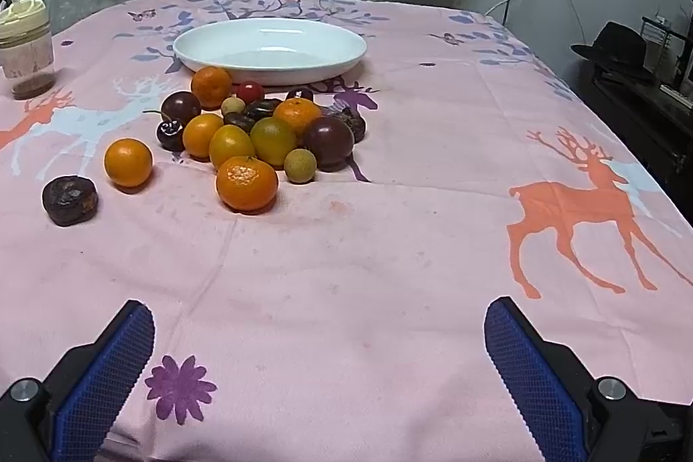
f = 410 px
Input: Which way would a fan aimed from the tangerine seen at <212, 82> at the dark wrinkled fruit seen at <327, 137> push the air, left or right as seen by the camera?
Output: Right.
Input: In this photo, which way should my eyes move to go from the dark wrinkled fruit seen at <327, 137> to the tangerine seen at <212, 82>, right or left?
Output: Left.
